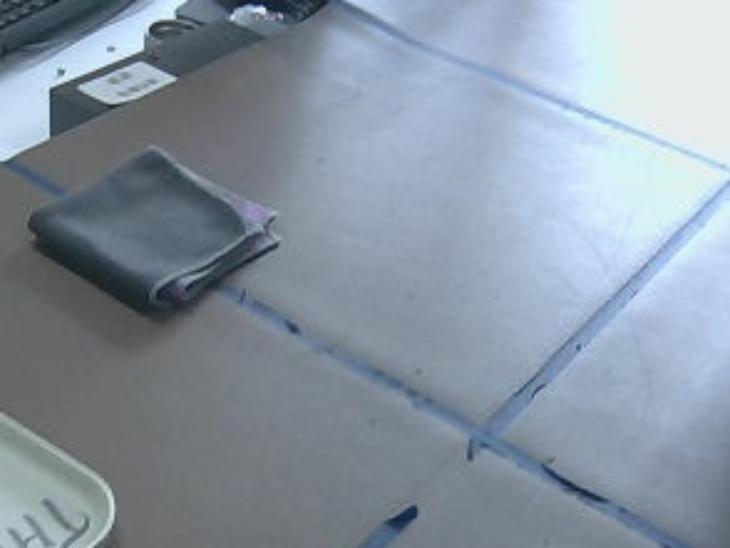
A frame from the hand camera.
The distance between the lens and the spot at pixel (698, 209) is 89.5 cm.
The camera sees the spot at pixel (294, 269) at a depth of 75.9 cm.
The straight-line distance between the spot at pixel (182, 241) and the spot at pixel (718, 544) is 36.3 cm.
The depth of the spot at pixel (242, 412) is 63.7 cm.
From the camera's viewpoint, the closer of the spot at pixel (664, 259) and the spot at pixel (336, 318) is the spot at pixel (336, 318).
